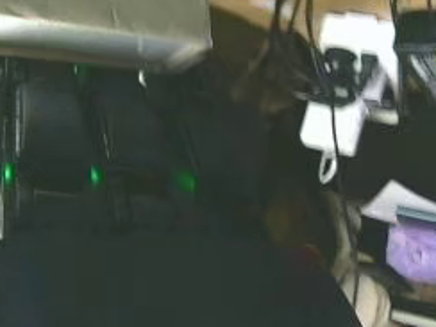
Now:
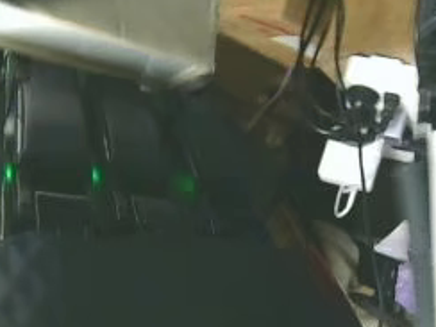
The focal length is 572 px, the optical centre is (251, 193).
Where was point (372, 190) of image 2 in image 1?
[356, 154]
